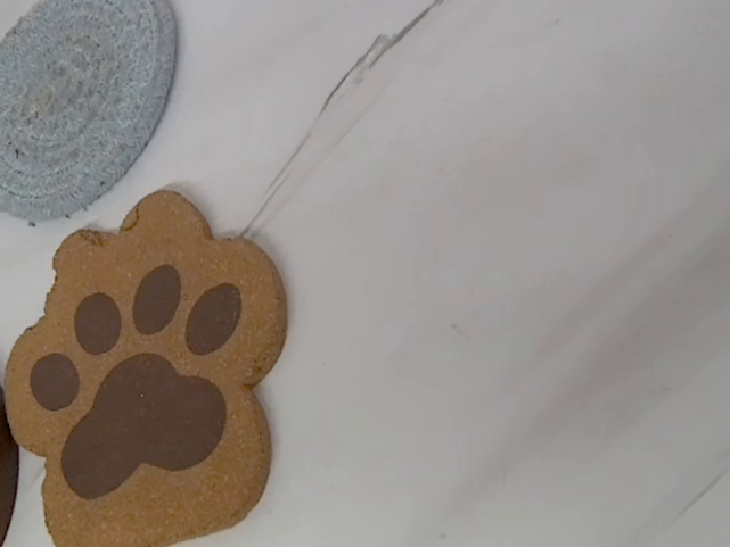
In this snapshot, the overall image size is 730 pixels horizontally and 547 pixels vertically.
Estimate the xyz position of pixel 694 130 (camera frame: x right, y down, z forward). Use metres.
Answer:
(0.089, -0.035, 0.231)

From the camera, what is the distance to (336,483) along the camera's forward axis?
0.753 feet

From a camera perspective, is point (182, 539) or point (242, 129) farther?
point (242, 129)

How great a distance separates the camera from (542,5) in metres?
0.261

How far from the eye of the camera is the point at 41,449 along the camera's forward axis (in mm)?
265

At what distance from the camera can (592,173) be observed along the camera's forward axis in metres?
0.236

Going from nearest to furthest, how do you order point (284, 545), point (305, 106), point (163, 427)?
point (284, 545)
point (163, 427)
point (305, 106)

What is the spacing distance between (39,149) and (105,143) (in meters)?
0.035

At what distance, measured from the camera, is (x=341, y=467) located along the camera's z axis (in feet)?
0.757

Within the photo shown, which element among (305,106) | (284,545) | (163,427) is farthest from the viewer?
(305,106)

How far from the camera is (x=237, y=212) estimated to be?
27.7 centimetres

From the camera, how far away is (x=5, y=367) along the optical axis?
0.959 feet

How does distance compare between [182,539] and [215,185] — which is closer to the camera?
[182,539]

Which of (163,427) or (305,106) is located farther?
(305,106)

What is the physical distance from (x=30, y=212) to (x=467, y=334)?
0.623 feet

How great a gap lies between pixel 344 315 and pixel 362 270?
0.049ft

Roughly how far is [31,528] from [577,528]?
19.1cm

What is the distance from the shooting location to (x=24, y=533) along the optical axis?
0.863 ft

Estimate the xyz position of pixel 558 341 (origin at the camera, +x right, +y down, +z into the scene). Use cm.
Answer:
(5.3, 1.9, 22.3)

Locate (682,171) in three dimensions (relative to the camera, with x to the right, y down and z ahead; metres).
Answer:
(0.086, -0.025, 0.228)

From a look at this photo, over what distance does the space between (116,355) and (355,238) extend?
9.4 cm

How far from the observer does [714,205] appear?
0.222 metres

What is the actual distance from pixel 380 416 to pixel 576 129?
0.099 m
